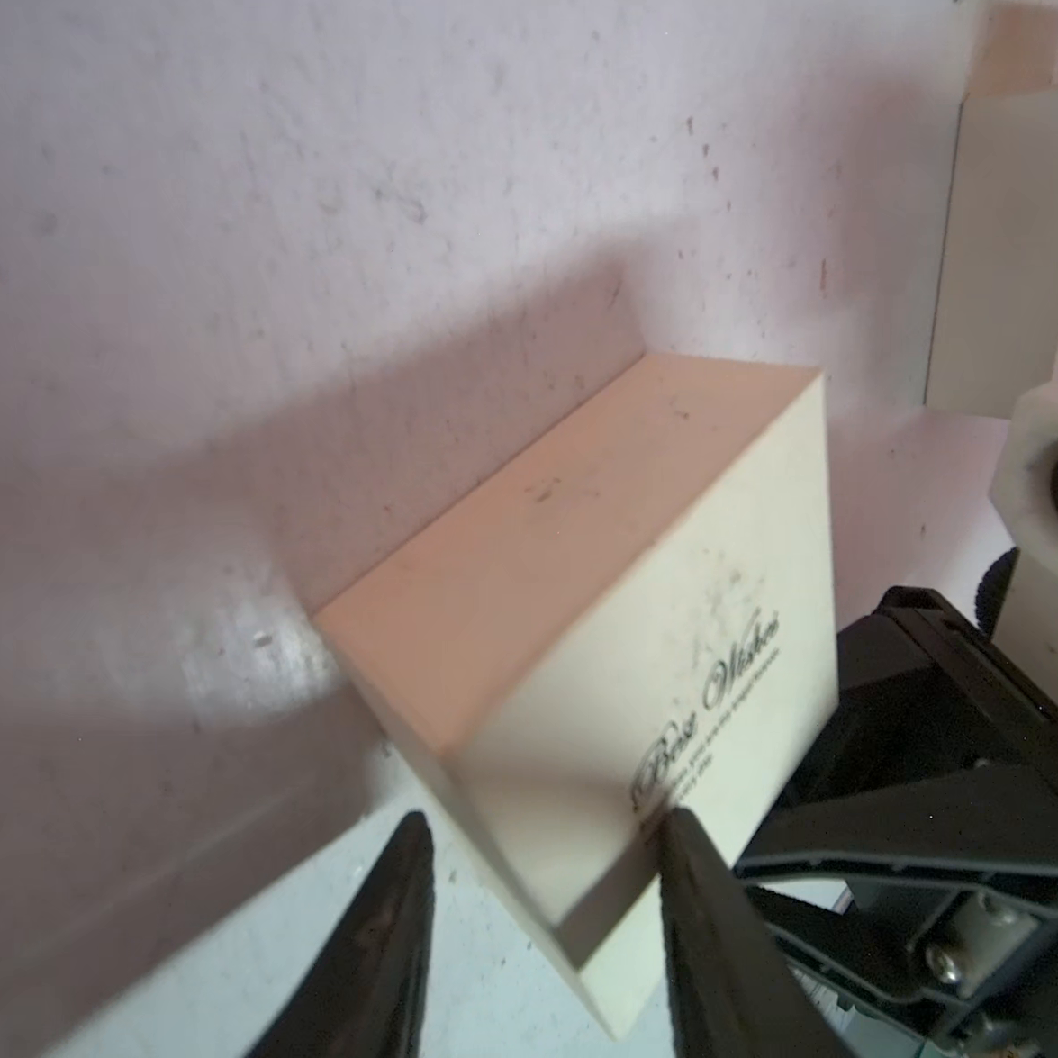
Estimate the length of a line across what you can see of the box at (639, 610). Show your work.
True span ~ 8.0 cm
Opposite edges: (518, 456), (779, 789)
Span in the image = sqrt((779 - 518)**2 + (789 - 456)**2) = 423 px
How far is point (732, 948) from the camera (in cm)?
6.6
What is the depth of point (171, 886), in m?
0.083
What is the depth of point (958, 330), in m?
0.207
